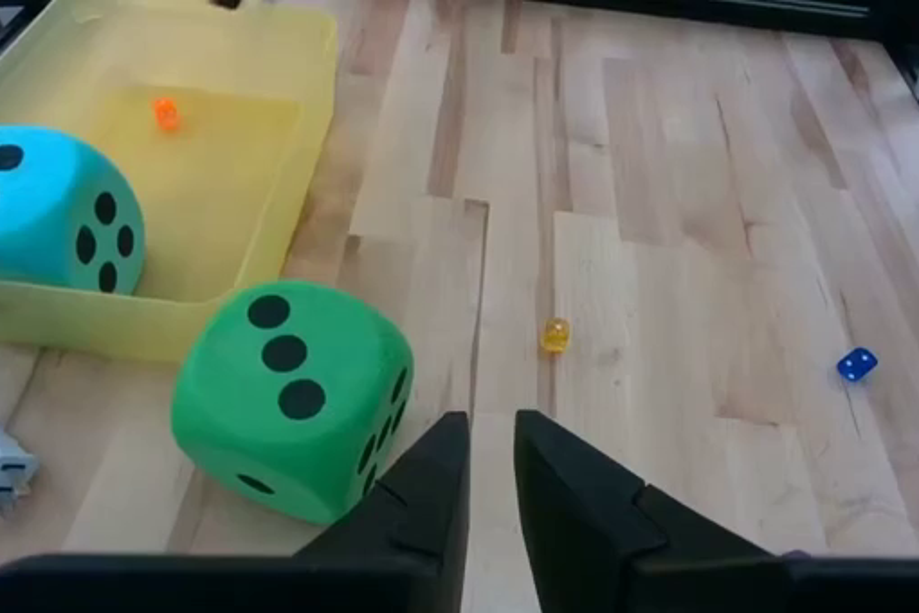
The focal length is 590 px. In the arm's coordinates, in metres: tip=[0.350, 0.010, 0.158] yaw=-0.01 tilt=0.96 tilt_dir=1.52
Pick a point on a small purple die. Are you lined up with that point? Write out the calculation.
Small purple die: at (858, 363)
Spot straight below the gripper: (442, 601)
Gap right in the image: about 0.231 m
Gap up in the image: about 0.121 m
Image right, in the arm's axes = (cos(yaw), sin(yaw)) = (cos(-0.01), sin(-0.01)) = (1.000, -0.010)
Image up, in the arm's axes = (-sin(yaw), cos(yaw)) = (0.010, 1.000)
Move = gap right * image right + gap up * image up = 0.231 * (1.000, -0.010) + 0.121 * (0.010, 1.000) = (0.232, 0.119) m
Goal = tip + move = (0.350, 0.010) + (0.232, 0.119) = (0.582, 0.129) m
Length of the move = sqrt(0.232^2 + 0.119^2) = 0.261 m
Lined up (within 0.02 m)? 0.261 >= 0.02, so no
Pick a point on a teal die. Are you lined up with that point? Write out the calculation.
Teal die: at (9, 204)
Spot straight below the gripper: (442, 601)
Gap right in the image: about -0.193 m
Gap up in the image: about 0.142 m
Image right, in the arm's axes = (cos(yaw), sin(yaw)) = (cos(-0.01), sin(-0.01)) = (1.000, -0.010)
Image up, in the arm's axes = (-sin(yaw), cos(yaw)) = (0.010, 1.000)
Move = gap right * image right + gap up * image up = -0.193 * (1.000, -0.010) + 0.142 * (0.010, 1.000) = (-0.192, 0.144) m
Goal = tip + move = (0.350, 0.010) + (-0.192, 0.144) = (0.158, 0.154) m
Length of the move = sqrt((-0.192)^2 + 0.144^2) = 0.240 m
Lined up (within 0.02 m)? 0.240 >= 0.02, so no
